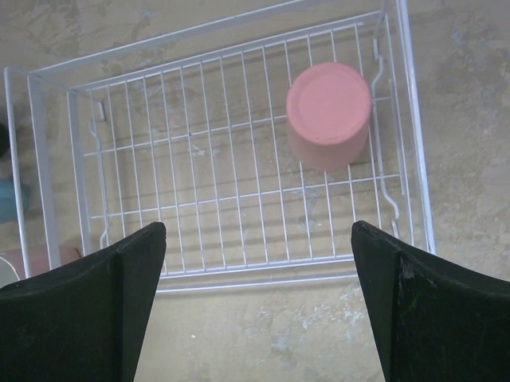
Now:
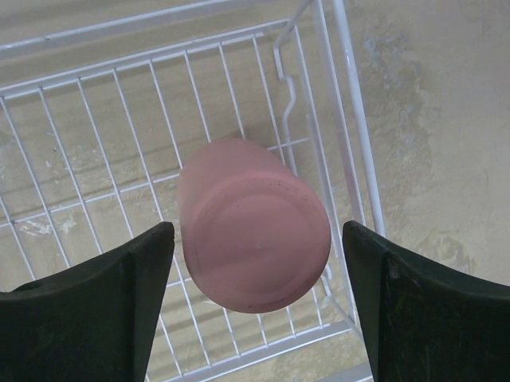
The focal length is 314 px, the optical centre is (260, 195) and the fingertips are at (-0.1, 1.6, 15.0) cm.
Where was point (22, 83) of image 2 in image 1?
[212, 52]
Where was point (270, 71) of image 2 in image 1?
[369, 55]
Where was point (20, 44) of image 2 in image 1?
[221, 21]
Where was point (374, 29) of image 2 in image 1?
[463, 23]
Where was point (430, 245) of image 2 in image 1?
[508, 217]
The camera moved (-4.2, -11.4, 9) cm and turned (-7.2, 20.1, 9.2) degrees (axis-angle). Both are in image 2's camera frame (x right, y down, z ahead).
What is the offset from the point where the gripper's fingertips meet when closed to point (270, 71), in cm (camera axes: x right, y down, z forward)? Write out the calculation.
Match in image 1: (369, 55)
Lens distortion: small
Without the rotation = (369, 55) rotated by (7.2, -20.1, -9.2) degrees = (231, 5)
Parallax in y = 5 - 71 = -66 px
Pixels from centre = 5 - 195 = -190 px
Depth = (focal length * move down - pixels from centre * move ahead) / parallax = (314 * (-11.4) - (-190) * 9) / (-66) = (-3579.6 - (-1710)) / (-66) = -1869.6 / (-66) = 28.3 cm
Right of the camera = (x - centre x) * depth / focal length = (270 - 260) * 28.3 / 314 = 0.9 cm
Down from the camera = (y - centre y) * depth / focal length = (71 - 195) * 28.3 / 314 = -11.2 cm
Offset = (right, down, depth) - fingertips = (0.9, -11.2, 28.3) - (-0.1, 1.6, 15.0) = (1.0, -12.8, 13.3) cm
Between the fingers? no
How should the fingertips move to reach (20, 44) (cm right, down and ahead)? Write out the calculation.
Match in image 1: (221, 21)
Lens distortion: small
Without the rotation = (221, 21) rotated by (7.2, -20.1, -9.2) degrees = (50, -44)
Parallax in y = -44 - 44 = -88 px
Pixels from centre = -44 - 195 = -239 px
Depth = (focal length * move down - pixels from centre * move ahead) / parallax = (314 * (-11.4) - (-239) * 9) / (-88) = (-3579.6 - (-2151)) / (-88) = -1428.6 / (-88) = 16.2 cm
Right of the camera ~ -12.6 cm
Down from the camera ~ -7.9 cm
Offset = (right, down, depth) - fingertips = (-12.6, -7.9, 16.2) - (-0.1, 1.6, 15.0) = (-12.5, -9.5, 1.2) cm
Between the fingers? no
